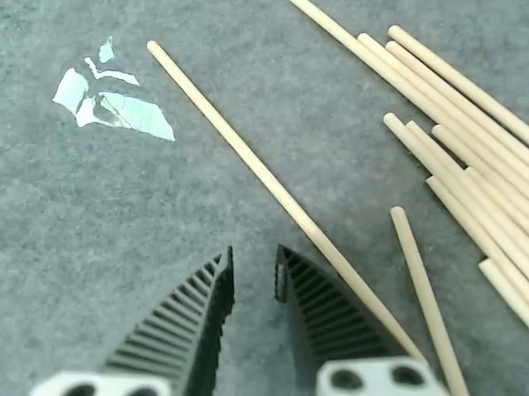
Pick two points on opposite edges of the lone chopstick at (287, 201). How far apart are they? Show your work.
Physical size ≈ 19.5 cm
Edge pixels: (150, 40), (423, 361)
Apparent size = √((423 - 150)² + (361 - 40)²) = 421 px
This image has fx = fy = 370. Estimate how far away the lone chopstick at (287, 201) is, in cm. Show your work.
Depth = focal length × physical size / apparent size = 370 × 19.5 / 421 = 17.1 cm
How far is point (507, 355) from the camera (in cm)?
14.4
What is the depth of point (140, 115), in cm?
18.5
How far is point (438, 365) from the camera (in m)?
0.14
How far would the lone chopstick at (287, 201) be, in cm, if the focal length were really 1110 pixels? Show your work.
Depth = focal length × physical size / apparent size = 1110 × 19.5 / 421 = 51.4 cm
